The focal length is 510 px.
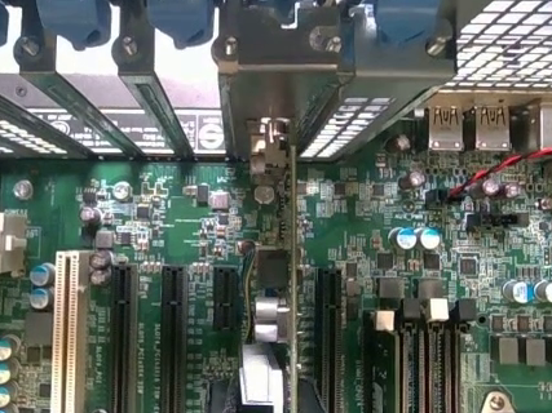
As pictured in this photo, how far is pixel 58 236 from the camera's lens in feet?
0.67

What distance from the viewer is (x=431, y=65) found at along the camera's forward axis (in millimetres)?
106

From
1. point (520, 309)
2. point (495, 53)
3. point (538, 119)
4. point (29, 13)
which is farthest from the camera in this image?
point (520, 309)

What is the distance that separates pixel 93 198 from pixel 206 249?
0.05 metres

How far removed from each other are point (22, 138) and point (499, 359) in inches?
7.84

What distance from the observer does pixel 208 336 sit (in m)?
0.21

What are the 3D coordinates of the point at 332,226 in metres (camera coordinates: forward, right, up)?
(0.213, 0.023, -0.008)

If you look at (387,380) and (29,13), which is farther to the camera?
(387,380)

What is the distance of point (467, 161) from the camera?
0.22 m

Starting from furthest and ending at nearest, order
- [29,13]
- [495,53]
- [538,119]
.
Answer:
[538,119]
[495,53]
[29,13]

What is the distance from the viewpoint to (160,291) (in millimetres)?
205

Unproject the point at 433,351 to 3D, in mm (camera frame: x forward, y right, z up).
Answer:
(208, 62, -57)

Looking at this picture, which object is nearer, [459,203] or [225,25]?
[225,25]

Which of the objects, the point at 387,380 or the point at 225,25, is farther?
the point at 387,380

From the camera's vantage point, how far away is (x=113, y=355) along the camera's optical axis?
0.659ft

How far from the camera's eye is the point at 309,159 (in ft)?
0.67

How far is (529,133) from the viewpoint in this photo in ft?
0.66

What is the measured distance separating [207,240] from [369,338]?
7.6 centimetres

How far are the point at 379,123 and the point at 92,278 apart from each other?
126mm

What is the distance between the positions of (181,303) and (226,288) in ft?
0.06

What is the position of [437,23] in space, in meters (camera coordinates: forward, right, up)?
(0.104, 0.032, 0.036)

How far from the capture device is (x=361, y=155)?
0.22 m
